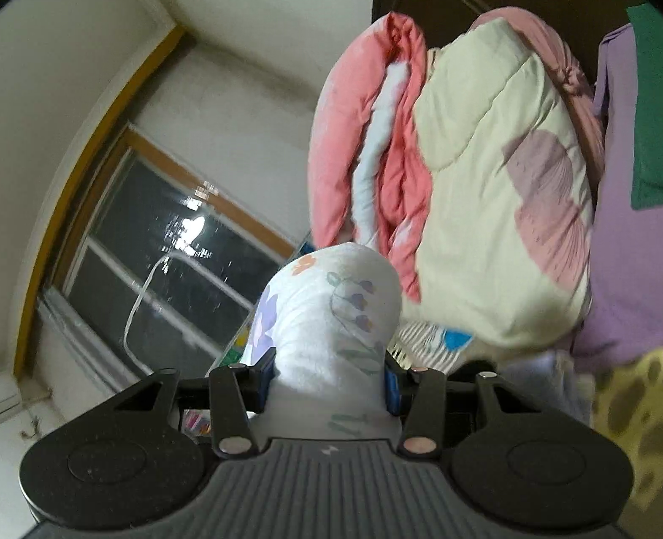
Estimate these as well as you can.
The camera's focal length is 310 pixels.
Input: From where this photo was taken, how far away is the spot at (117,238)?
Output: Its depth is about 165.2 centimetres.
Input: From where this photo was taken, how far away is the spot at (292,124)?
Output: Its depth is about 151.9 centimetres.
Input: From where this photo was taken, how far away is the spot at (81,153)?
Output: Its depth is about 137.3 centimetres.
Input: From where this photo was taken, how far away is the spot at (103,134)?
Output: Its depth is about 147.0 centimetres.
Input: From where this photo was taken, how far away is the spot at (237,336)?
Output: Its depth is about 156.8 centimetres.
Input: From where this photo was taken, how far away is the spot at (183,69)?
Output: Its depth is about 151.5 centimetres.
